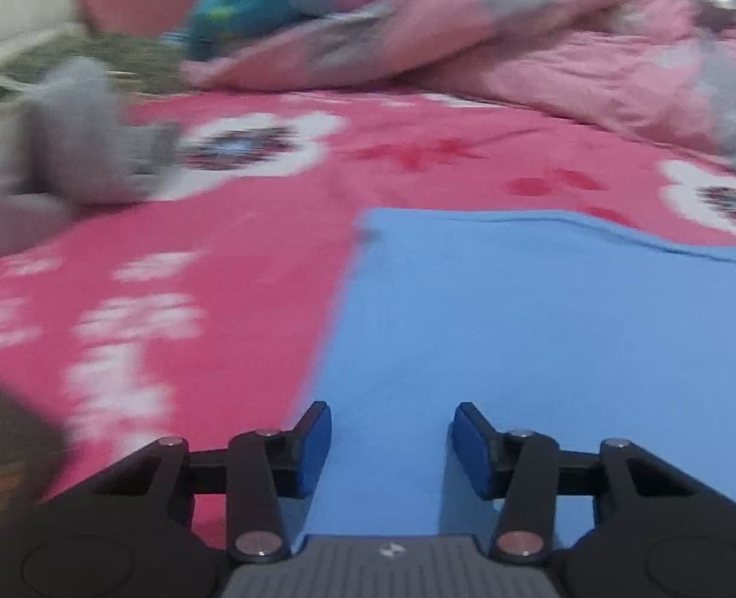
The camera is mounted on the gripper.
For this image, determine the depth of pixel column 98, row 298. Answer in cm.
approx. 23.4 cm
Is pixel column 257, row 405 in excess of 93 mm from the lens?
yep
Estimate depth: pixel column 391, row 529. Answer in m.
approx. 0.129 m
